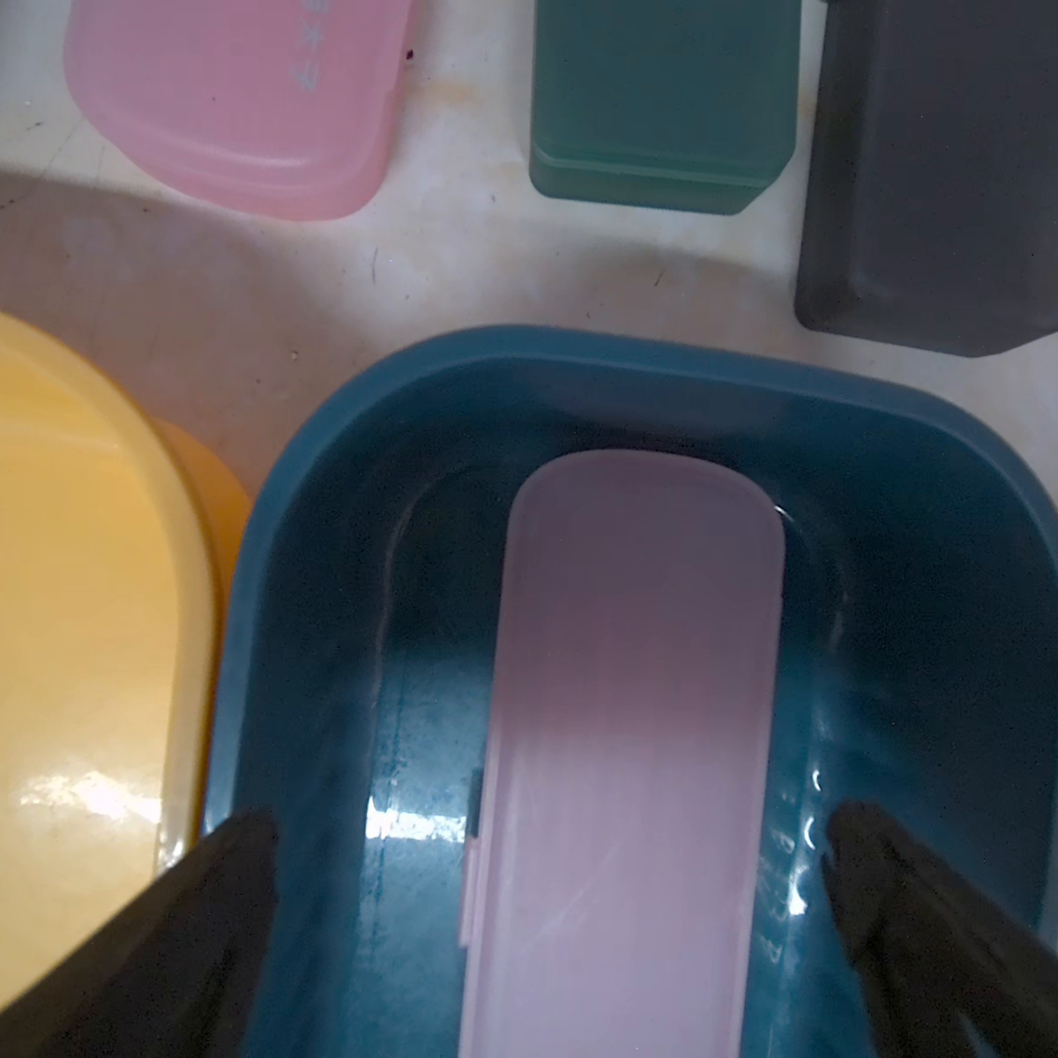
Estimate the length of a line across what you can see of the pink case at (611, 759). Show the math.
True size ≈ 7.7 cm
Edges: (487, 748), (765, 774)
Size in pixels = √((765 - 487)² + (774 - 748)²) = 279 px
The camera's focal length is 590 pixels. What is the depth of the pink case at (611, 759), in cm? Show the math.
Distance from the camera = focal length · true size / size in pixels = 590 · 7.7 / 279 = 16.3 cm
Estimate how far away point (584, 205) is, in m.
0.18
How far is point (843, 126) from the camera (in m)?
0.17
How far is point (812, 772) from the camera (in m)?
0.18
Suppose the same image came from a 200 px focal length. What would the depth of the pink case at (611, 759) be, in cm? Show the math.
Distance from the camera = focal length · true size / size in pixels = 200 · 7.7 / 279 = 5.5 cm
